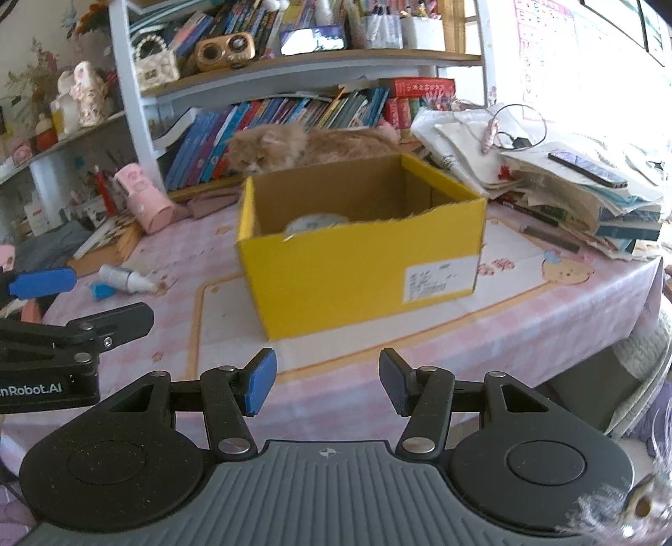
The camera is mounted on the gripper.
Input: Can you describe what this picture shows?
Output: A robot gripper faces a cluttered desk with an open box, a fluffy cat behind it, stacks of papers and shelves of books.
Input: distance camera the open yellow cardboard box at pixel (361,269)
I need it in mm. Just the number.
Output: 282
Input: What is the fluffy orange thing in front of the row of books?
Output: A cat
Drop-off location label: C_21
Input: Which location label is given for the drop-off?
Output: The drop-off location label is C_21.
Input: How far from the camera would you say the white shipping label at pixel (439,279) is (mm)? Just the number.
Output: 310
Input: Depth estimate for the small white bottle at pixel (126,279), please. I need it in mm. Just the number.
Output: 403
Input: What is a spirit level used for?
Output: A spirit level is used to check whether a surface is perfectly horizontal or vertical.
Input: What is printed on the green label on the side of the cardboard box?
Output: The label on the side of the box is white, not green.
